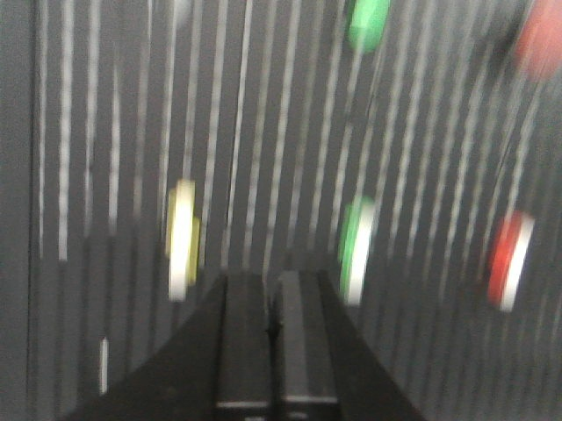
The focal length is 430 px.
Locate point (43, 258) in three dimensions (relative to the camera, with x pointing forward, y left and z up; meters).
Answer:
(0.299, 0.156, -0.046)

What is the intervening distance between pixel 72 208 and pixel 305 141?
168 mm

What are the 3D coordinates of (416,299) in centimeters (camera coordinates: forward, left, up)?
(34.6, -11.6, -8.7)

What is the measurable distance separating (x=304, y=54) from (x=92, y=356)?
0.867 feet

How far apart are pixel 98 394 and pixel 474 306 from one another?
298mm

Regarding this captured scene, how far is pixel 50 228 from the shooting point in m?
0.296

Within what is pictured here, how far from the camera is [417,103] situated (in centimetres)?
32.3

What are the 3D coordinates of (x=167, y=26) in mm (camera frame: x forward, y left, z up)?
(287, 68, 109)

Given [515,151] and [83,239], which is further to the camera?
[515,151]

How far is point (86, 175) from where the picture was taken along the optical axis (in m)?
0.294

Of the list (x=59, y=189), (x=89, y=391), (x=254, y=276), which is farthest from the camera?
(x=89, y=391)

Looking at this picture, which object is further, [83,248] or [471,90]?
[471,90]

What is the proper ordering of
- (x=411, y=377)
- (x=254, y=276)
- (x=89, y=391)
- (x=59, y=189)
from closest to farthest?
(x=254, y=276) → (x=59, y=189) → (x=89, y=391) → (x=411, y=377)

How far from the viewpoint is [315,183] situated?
32.1 cm

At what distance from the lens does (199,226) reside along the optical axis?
31.0 cm

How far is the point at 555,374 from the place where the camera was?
0.380m

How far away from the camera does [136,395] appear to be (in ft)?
0.208

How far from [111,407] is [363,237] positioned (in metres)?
0.286

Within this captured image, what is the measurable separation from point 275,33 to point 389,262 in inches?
7.53

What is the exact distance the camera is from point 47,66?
0.280m

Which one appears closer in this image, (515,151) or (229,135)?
(229,135)

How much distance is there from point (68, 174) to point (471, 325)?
1.083 feet

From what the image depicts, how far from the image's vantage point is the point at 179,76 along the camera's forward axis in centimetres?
29.3
